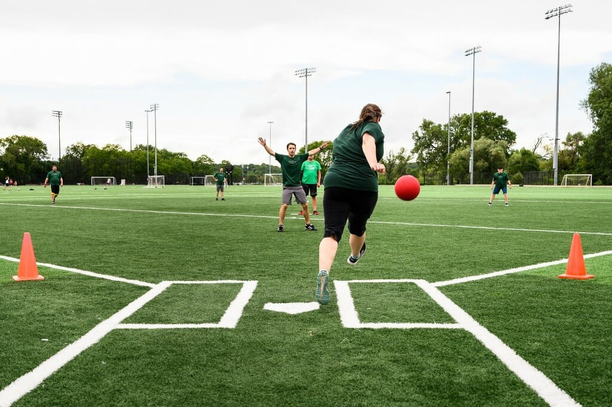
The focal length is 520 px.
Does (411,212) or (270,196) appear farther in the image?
(270,196)

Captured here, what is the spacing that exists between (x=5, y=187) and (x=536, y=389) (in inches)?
2816

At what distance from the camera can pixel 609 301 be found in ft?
17.4

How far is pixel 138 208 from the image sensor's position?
839 inches

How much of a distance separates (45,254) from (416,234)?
23.8 ft

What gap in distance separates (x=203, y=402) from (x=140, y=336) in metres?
1.42

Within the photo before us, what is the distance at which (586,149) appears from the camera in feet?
246

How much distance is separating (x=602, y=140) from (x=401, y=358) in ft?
262

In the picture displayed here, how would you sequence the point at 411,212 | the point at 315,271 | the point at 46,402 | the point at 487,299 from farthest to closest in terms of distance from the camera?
the point at 411,212
the point at 315,271
the point at 487,299
the point at 46,402

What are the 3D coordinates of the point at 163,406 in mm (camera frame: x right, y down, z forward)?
(-818, 1168, 3006)

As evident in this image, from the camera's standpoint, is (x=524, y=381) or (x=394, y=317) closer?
(x=524, y=381)

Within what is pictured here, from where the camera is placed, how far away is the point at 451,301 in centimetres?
538

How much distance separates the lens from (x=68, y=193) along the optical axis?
137 ft

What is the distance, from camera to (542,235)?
11.2m

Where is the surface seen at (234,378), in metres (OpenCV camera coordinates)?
(-0.47, 1.14, 3.41)

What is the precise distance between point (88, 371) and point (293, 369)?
1.39m

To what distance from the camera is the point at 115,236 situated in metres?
11.3

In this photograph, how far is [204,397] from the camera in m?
3.13

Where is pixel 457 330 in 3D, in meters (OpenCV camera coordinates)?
(1.27, 1.07, 4.40)

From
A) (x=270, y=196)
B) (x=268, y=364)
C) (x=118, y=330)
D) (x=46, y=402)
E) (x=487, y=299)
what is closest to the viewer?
(x=46, y=402)

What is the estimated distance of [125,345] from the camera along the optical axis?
404cm

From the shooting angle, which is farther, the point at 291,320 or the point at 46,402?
the point at 291,320

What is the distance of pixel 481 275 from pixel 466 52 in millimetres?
75567
